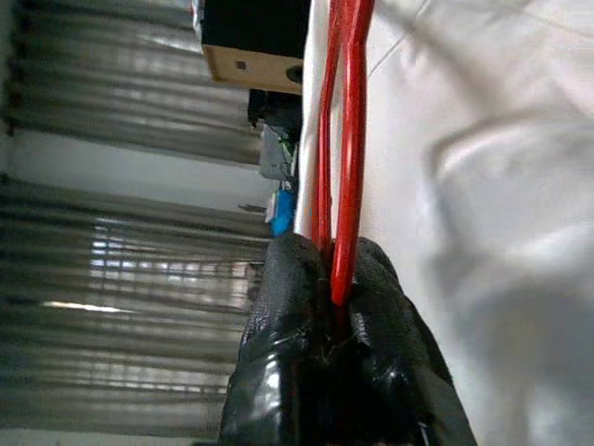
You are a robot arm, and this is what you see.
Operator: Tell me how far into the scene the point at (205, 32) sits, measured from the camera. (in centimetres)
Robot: 82.6 centimetres
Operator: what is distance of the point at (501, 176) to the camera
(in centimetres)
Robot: 15.3 centimetres
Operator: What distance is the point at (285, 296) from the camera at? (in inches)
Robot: 2.5 inches
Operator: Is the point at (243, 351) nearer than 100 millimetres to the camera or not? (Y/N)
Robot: Y
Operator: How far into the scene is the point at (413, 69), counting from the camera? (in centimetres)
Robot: 23.2 centimetres
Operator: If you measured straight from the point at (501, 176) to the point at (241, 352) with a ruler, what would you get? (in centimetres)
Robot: 13.7 centimetres
